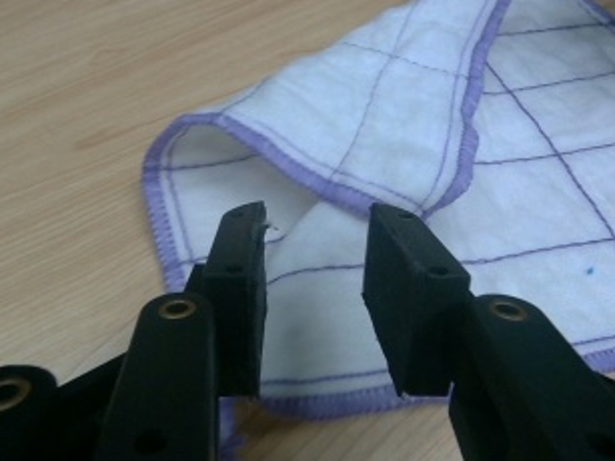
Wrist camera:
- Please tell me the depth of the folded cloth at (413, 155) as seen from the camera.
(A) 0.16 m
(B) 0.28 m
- (A)
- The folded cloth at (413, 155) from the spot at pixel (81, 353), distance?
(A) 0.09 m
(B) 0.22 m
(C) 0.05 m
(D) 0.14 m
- (D)
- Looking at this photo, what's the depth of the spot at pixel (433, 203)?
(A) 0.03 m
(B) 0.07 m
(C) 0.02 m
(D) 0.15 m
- (D)
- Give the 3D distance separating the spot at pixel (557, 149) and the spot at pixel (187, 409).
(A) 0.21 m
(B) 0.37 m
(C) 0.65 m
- (A)
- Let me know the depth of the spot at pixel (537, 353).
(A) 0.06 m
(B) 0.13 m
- (A)
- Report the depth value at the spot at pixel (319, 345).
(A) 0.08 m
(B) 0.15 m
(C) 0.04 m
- (B)
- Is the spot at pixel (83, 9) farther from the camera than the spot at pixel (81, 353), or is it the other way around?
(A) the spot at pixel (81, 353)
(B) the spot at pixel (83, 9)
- (B)
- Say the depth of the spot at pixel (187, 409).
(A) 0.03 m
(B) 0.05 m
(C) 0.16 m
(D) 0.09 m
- (B)
